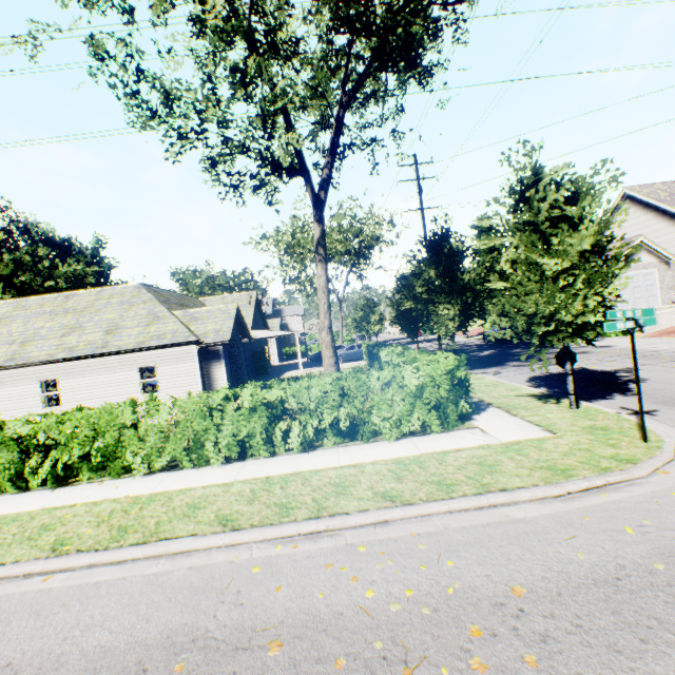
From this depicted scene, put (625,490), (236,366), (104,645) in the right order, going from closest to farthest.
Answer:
(104,645) < (625,490) < (236,366)

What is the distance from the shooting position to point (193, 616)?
147 inches

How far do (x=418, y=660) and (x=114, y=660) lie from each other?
2.93 m

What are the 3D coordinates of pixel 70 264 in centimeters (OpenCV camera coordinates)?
(-5278, -1447, 6662)

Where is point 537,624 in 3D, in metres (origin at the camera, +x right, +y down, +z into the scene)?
(1.82, 2.62, 3.08)

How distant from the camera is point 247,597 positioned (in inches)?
154

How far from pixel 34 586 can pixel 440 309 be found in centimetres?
1532

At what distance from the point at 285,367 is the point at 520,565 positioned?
32.0m

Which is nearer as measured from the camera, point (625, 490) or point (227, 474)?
point (625, 490)

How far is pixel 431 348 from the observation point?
3356 cm

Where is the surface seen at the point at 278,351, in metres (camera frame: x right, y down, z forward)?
(-7.67, 1.87, 44.22)

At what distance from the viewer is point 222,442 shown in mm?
8125

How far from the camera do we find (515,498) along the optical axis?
16.6 feet

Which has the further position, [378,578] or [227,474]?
[227,474]

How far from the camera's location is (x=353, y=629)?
329cm

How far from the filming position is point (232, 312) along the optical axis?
1923 centimetres

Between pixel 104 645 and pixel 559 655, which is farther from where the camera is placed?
pixel 104 645

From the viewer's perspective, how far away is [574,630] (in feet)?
9.78

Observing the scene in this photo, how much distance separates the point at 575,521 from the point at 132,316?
2126cm

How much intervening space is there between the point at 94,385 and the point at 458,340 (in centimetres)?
3577

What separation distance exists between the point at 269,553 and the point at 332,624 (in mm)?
1581

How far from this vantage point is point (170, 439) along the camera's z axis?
8.12m

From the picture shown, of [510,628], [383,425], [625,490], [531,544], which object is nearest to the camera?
[510,628]
